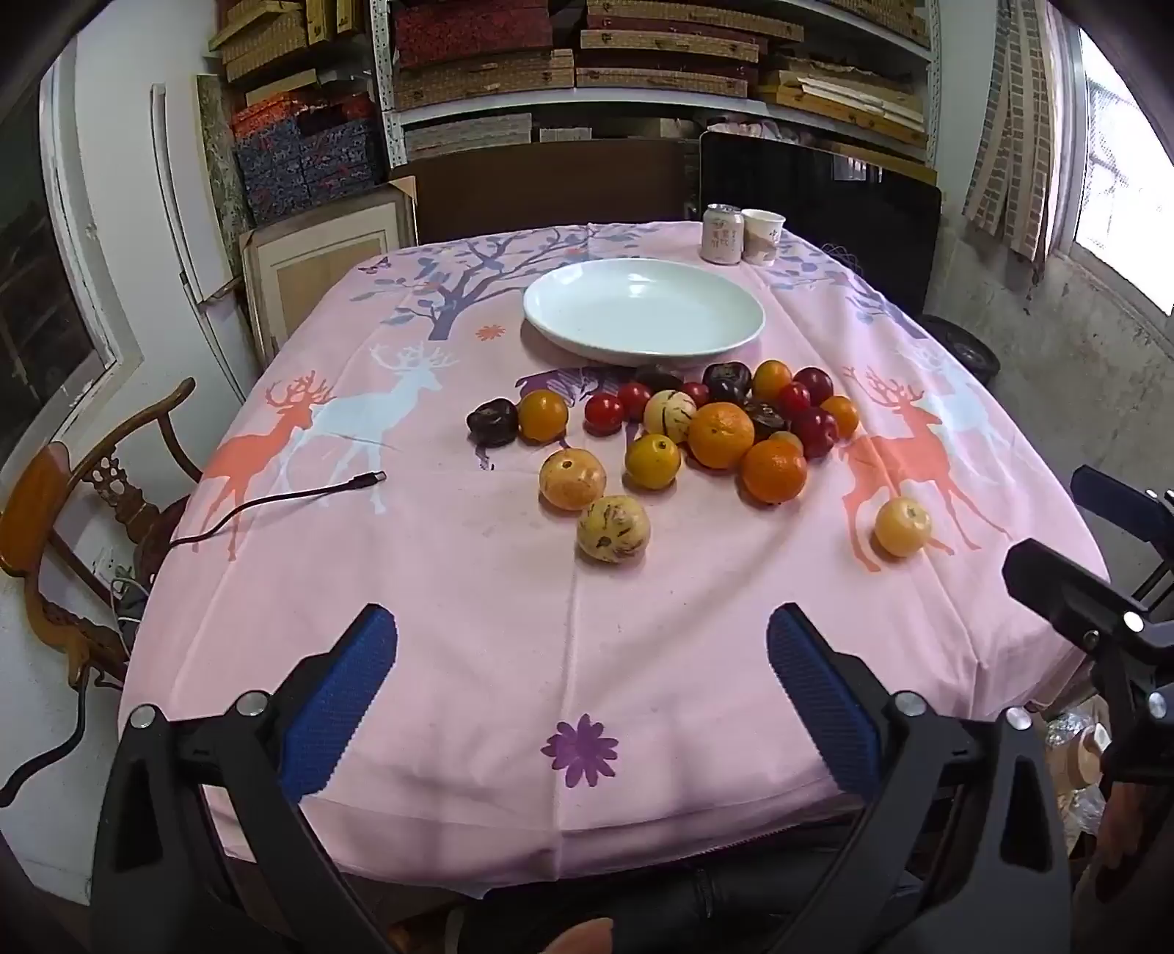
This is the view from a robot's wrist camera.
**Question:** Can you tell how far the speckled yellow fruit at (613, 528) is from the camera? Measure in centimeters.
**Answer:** 24.8

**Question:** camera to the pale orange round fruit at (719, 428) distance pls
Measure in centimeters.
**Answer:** 29.6

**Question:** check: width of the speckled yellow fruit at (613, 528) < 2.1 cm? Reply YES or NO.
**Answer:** NO.

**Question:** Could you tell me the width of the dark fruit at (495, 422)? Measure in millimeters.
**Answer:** 39

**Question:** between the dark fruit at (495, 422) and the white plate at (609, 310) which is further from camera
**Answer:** white plate

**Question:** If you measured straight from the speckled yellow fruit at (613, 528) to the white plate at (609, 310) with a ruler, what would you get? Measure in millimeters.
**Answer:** 329

